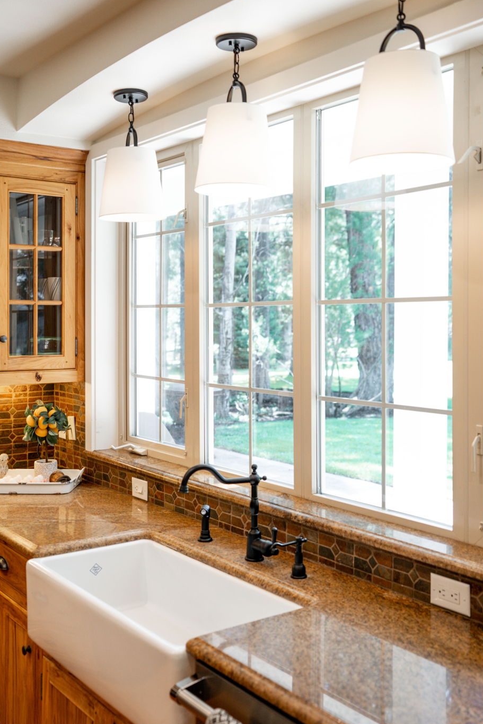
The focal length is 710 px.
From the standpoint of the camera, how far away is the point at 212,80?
261 centimetres

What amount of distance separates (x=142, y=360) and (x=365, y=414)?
4.74 ft

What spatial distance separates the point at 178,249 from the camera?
3.10 metres

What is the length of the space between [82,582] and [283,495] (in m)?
0.73

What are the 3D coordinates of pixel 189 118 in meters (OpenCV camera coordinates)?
(-0.20, -0.93, 2.70)

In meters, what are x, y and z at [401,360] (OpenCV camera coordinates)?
(0.48, -0.01, 2.12)

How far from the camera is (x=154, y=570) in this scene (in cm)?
245

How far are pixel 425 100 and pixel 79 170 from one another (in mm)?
2254

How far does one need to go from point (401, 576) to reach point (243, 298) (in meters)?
1.23

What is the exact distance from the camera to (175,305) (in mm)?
3112

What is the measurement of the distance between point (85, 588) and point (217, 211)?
1509 millimetres

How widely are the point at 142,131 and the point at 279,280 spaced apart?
98cm

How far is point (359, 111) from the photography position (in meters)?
1.62

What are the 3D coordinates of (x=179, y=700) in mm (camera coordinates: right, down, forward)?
(-137, 747, 1569)

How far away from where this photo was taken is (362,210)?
2.22 m

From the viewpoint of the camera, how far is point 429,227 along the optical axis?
2023 millimetres

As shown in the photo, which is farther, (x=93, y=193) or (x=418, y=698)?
(x=93, y=193)

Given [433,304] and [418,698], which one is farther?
[433,304]

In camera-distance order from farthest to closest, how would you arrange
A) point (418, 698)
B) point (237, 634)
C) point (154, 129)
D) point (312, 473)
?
point (154, 129) → point (312, 473) → point (237, 634) → point (418, 698)

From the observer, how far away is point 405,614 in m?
1.80

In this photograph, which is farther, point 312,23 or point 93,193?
point 93,193

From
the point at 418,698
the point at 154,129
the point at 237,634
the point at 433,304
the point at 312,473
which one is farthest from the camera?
the point at 154,129

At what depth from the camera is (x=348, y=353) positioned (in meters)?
2.30
